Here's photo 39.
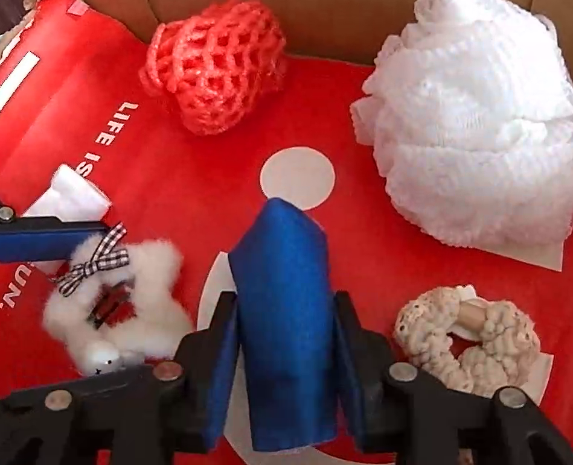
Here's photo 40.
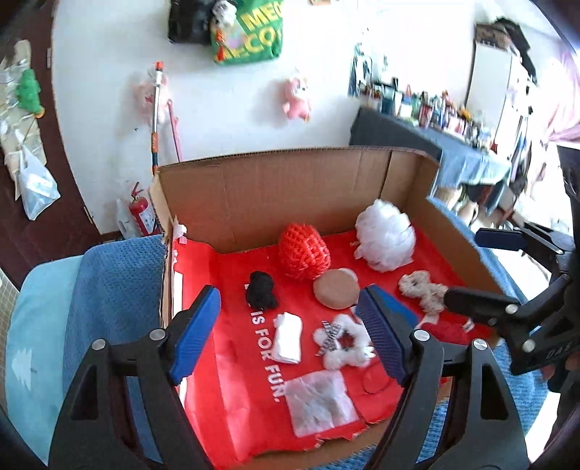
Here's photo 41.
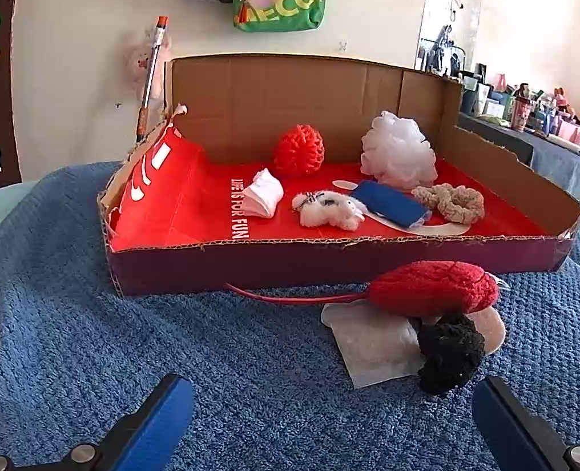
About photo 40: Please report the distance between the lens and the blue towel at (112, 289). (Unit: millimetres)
228 millimeters.
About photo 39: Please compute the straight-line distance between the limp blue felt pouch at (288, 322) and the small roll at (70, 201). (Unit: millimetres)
116 millimeters.
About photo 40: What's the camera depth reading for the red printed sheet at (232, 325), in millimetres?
217 millimeters.
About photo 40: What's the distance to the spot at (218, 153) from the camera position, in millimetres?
1161 millimeters.
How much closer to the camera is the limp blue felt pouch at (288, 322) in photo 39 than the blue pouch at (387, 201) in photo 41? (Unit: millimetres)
217 millimeters.
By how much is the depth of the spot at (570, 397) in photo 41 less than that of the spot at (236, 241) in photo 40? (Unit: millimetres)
151 millimeters.
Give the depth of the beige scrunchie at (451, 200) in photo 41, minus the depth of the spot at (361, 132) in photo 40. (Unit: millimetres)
-904 millimeters.
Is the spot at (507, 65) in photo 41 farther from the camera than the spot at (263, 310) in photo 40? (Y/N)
Y.
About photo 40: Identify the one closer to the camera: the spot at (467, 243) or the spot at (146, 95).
The spot at (467, 243).
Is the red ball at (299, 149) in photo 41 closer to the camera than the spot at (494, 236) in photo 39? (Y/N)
N.
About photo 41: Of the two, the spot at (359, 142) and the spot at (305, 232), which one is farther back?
The spot at (359, 142).
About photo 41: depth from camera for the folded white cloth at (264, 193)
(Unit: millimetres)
296 millimeters.
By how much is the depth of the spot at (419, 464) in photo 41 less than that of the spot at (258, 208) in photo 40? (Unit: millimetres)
149 millimeters.
